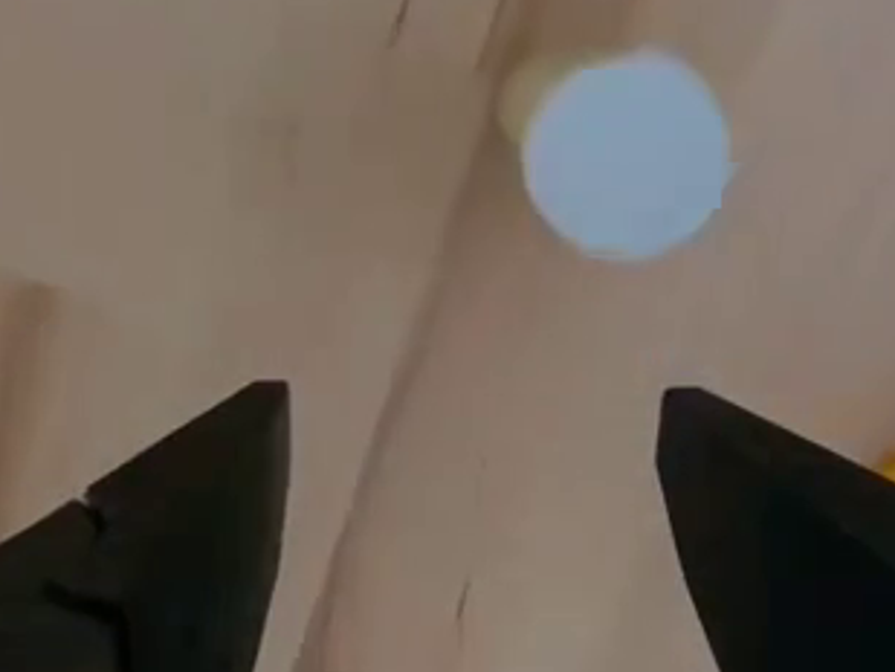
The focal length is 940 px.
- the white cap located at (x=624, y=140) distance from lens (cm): 12
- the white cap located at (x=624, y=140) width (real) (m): 0.03
